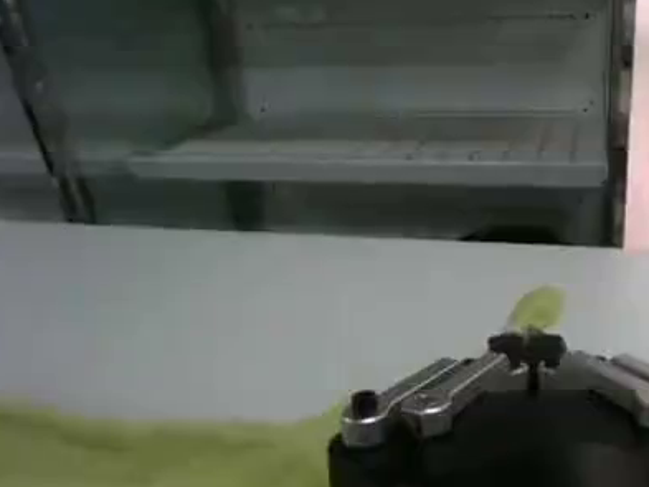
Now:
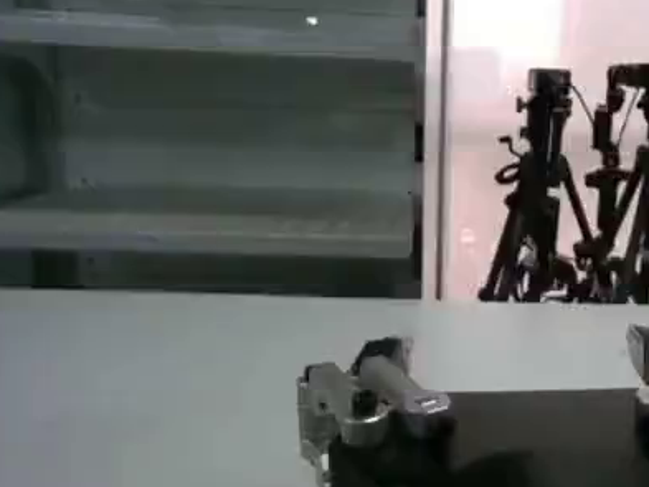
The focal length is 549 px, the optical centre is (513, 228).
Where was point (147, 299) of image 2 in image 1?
[350, 245]
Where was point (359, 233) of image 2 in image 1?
[542, 159]
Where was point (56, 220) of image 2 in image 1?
[244, 151]
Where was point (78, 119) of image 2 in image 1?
[252, 48]
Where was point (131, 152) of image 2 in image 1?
[301, 79]
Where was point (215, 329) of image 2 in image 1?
[435, 288]
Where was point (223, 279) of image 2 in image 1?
[394, 208]
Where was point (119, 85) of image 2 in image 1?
[286, 8]
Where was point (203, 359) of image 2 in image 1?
[434, 332]
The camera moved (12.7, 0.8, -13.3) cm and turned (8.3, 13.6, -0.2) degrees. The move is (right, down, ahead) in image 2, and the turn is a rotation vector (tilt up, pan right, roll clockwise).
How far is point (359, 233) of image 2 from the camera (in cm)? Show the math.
Same point in image 1: (542, 159)
Lens distortion: small
With the camera's turn undone = (542, 159) rotated by (-8.3, -13.6, 0.2) degrees = (411, 239)
Shift in x = 411 - 359 = 52 px
Pixels from centre = 411 - 513 = -102 px
Depth = (focal length * move right - pixels from centre * move ahead) / shift = (549 * 12.7 - (-102) * (-13.3)) / 52 = (6972.3 - 1356.6) / 52 = 5615.7 / 52 = 108.0 cm
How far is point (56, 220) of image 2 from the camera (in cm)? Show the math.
Same point in image 1: (244, 151)
Lens distortion: too large to triangulate
Depth by eye: about 107.1 cm
